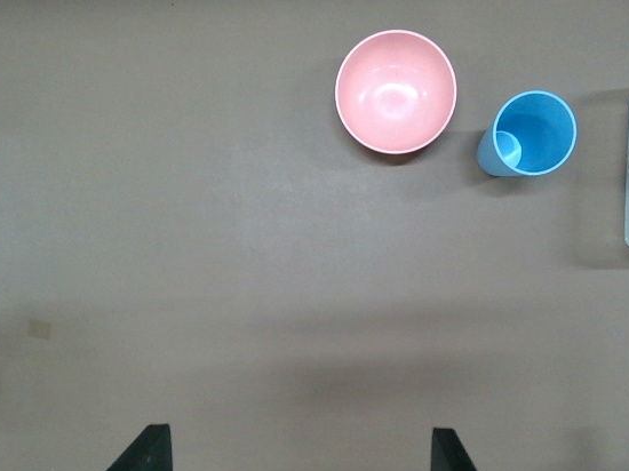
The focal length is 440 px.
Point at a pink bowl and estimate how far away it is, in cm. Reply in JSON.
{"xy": [396, 92], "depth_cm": 53.4}
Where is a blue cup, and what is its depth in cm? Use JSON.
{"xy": [528, 135], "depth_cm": 51.6}
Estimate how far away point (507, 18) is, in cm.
53.5
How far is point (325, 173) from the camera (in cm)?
55.6
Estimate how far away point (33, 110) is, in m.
0.561
